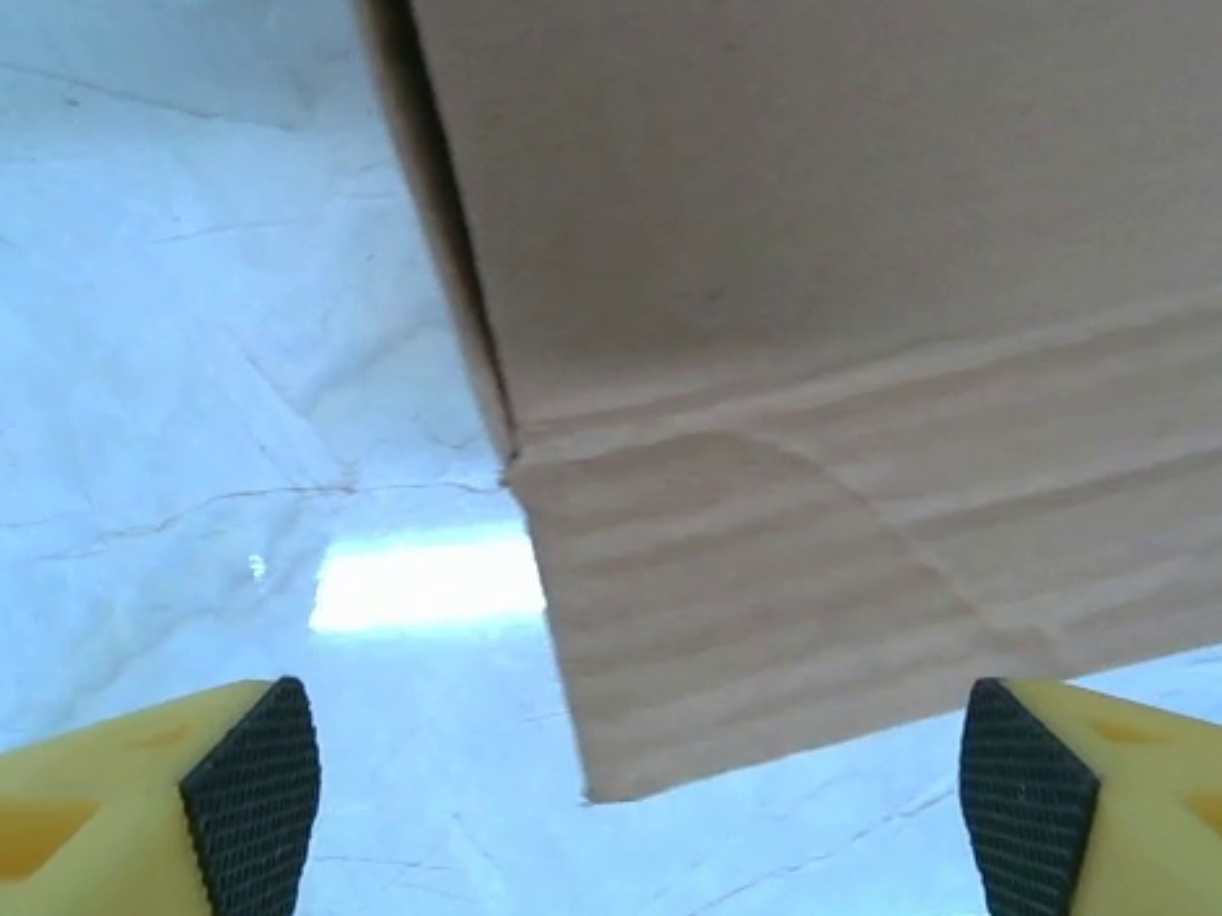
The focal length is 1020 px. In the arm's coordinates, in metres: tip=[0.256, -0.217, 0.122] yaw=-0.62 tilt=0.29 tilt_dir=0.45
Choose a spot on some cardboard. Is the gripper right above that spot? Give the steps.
Cardboard: at (935, 125)
Spot straight below the gripper: (554, 427)
Offset right in the picture ≈ 0.047 m
Offset up in the picture ≈ 0.055 m
Picture right, in the arm's axes = (cos(yaw), sin(yaw)) = (cos(-0.62), sin(-0.62)) = (0.814, -0.581)
Picture up, in the arm's axes = (-sin(yaw), cos(yaw)) = (0.581, 0.814)
Move = offset right × picture right + offset up × picture up = 0.047 × (0.814, -0.581) + 0.055 × (0.581, 0.814) = (0.070, 0.017) m
Target = tip + move = (0.256, -0.217) + (0.070, 0.017) = (0.326, -0.200) m
Length of the move = √(0.070² + 0.017²) = 0.072 m
Lined up (within 0.02 m)? 0.072 ≥ 0.02, so no
